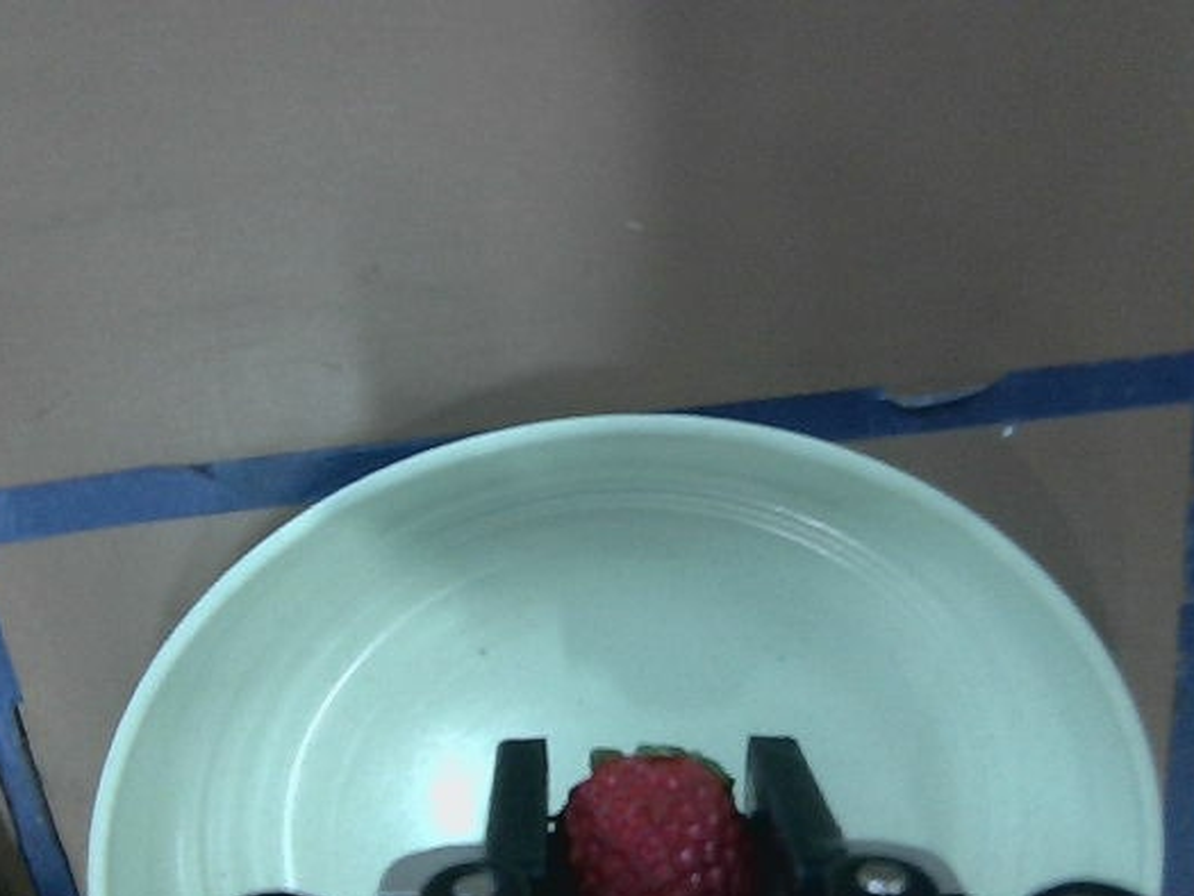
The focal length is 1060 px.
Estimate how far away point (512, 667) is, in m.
0.203
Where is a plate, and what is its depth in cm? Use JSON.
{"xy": [626, 581], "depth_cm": 19.7}
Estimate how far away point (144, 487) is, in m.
0.195
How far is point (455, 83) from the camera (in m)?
0.175
